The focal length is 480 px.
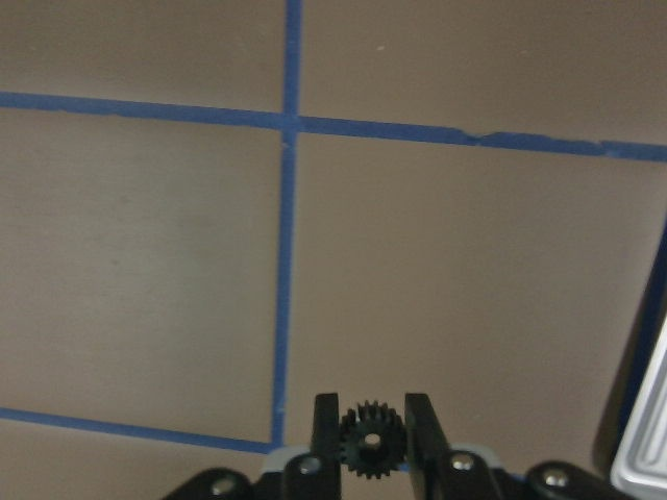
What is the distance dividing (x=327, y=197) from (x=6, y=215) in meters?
0.23

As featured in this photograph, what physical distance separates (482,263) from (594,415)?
0.14 m

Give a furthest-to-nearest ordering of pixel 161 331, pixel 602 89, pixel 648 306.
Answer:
pixel 161 331
pixel 648 306
pixel 602 89

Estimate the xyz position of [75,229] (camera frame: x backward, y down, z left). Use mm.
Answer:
(-337, -14, 181)

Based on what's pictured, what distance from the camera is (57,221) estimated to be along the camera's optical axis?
0.34 meters

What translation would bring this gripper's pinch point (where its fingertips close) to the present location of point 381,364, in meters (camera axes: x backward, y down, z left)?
(-0.180, 0.023, -0.021)

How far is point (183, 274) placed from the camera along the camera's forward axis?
338 millimetres

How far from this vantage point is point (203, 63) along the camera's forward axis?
0.987 ft

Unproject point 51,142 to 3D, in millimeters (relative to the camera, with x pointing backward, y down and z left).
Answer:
(-323, -72, 190)

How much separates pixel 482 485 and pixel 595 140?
25.6 centimetres

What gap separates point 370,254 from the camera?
12.65 inches

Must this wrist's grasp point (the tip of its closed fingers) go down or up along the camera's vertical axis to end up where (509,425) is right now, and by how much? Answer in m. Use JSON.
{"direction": "down", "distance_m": 0.067}

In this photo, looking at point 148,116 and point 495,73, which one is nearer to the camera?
point 495,73

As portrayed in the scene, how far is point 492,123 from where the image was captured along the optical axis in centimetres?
29.4

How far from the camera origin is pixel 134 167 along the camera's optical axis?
32.2cm

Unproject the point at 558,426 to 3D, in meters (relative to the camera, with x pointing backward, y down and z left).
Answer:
(-0.339, 0.124, -0.156)

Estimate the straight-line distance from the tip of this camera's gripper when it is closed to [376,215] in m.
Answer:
0.17

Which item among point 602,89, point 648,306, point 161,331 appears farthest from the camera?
point 161,331

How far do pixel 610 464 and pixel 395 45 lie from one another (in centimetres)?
32.2

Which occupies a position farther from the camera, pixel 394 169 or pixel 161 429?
pixel 161 429

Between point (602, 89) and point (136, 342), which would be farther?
point (136, 342)

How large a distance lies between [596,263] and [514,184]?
74mm

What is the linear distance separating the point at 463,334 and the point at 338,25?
213 mm

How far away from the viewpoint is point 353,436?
13.1 centimetres

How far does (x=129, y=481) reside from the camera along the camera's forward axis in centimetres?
38.8

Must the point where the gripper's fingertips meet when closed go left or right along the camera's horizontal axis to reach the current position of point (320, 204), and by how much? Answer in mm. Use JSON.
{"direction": "left", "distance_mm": 22}

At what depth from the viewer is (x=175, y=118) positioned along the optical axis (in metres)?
0.31
